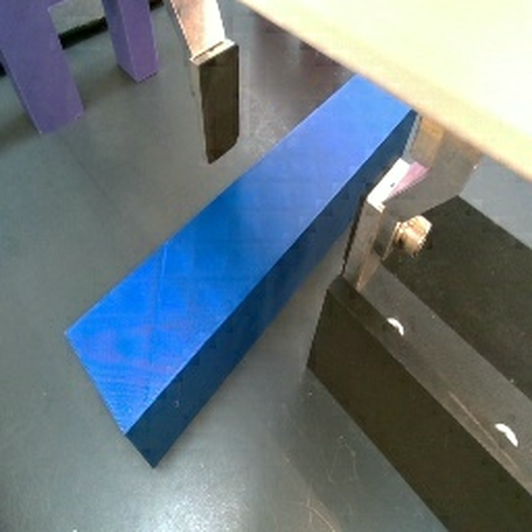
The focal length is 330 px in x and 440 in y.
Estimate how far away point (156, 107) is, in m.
0.233
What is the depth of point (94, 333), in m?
0.110
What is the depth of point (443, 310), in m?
0.153
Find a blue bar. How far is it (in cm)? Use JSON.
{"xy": [163, 341], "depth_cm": 11.0}
